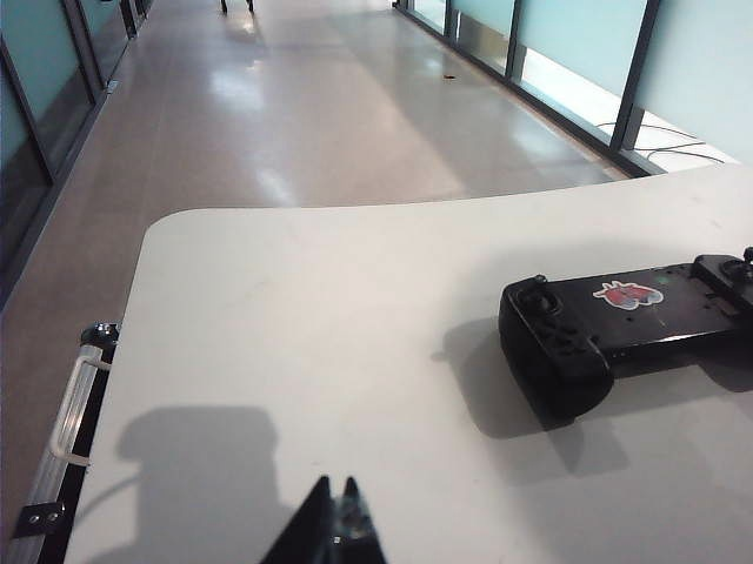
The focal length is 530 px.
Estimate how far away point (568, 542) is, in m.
0.284
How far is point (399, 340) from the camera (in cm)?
40.6
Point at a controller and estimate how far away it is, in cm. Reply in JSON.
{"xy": [566, 329], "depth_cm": 35.7}
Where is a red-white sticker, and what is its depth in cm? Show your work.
Location: (626, 296)
Opposite edges: (593, 293), (662, 298)
Apparent span = √((662 - 593)² + (298 - 293)²) = 69 px
True span ≈ 5.1 cm
Depth = focal length · true span / apparent span = 530 · 5.1 / 69 = 39.2 cm
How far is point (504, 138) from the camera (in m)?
2.634
